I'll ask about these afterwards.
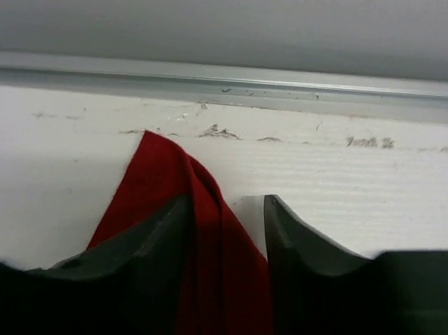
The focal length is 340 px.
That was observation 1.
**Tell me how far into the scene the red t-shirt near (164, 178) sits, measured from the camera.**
Approximately 15.6 cm.

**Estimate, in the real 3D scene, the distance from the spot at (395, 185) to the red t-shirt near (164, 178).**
Approximately 11.5 cm.

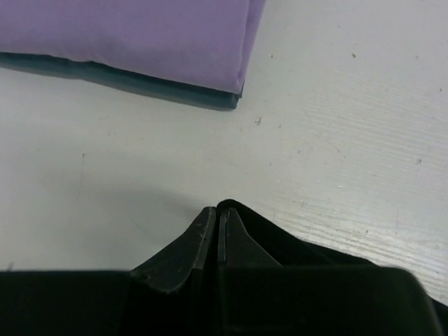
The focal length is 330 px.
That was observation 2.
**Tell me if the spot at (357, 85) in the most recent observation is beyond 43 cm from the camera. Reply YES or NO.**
NO.

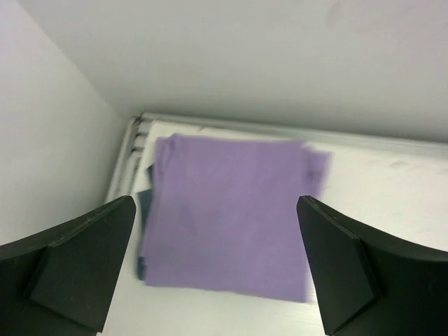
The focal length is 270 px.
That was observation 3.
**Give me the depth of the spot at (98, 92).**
Approximately 50.1 cm.

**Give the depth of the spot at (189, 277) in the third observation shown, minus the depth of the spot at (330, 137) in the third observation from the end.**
19.0 cm.

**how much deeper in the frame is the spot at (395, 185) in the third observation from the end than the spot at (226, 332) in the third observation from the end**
Approximately 3.0 cm.

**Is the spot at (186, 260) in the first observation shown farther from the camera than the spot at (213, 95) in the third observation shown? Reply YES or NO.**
NO.

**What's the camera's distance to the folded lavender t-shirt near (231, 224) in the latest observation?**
Approximately 37.5 cm.

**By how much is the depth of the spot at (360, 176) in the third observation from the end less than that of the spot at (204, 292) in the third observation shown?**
22.7 cm.

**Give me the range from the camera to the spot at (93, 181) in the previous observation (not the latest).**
Approximately 25.5 cm.

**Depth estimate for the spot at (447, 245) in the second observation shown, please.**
Approximately 24.0 cm.

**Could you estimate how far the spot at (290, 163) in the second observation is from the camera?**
Approximately 25.5 cm.

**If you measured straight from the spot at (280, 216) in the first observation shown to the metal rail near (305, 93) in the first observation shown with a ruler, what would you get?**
Approximately 10.6 cm.

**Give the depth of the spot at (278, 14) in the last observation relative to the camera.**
Approximately 29.7 cm.

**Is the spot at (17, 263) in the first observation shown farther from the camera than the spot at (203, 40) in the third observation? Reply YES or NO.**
NO.

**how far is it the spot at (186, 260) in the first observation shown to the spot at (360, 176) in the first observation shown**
Approximately 9.5 cm.

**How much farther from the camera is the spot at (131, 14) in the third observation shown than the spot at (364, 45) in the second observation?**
5.6 cm.

